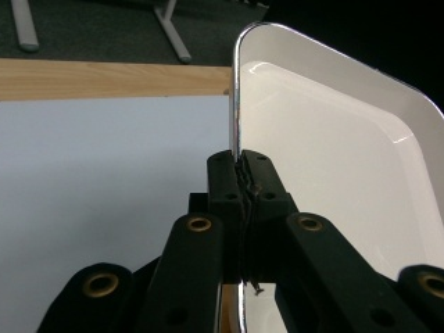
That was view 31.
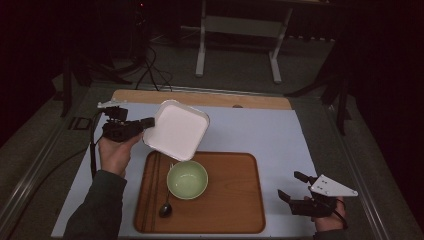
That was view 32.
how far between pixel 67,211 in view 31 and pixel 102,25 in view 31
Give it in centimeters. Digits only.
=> 151.6
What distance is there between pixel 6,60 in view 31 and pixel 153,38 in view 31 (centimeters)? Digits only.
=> 138.7
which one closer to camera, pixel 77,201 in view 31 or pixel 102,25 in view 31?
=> pixel 77,201 in view 31
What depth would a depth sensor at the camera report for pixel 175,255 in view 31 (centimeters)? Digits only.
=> 6.1
